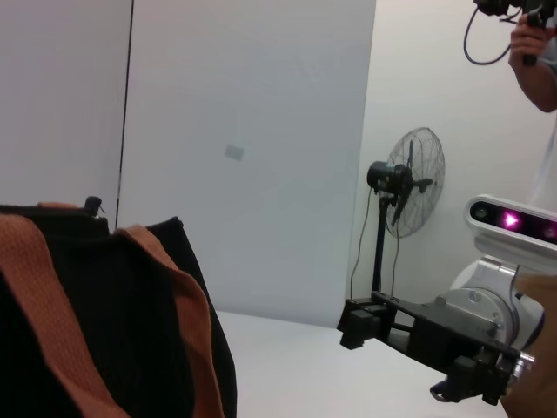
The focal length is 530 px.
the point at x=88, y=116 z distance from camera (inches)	31
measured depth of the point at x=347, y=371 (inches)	26
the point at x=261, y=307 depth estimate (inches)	34
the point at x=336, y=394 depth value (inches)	24
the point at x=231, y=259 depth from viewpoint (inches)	34
